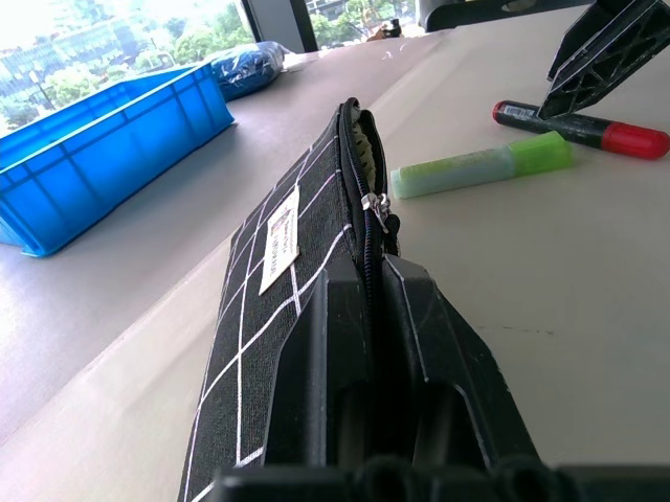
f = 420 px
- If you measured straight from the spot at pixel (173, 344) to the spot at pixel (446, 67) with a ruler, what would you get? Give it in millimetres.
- roughly 416 mm
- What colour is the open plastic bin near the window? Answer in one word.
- Blue
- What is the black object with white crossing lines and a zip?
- It is a zippered pouch.
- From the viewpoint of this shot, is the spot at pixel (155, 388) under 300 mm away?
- yes
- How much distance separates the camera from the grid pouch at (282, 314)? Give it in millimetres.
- roughly 140 mm
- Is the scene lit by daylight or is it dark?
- Lit by daylight
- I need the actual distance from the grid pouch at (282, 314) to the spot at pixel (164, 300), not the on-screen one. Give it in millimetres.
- roughly 147 mm
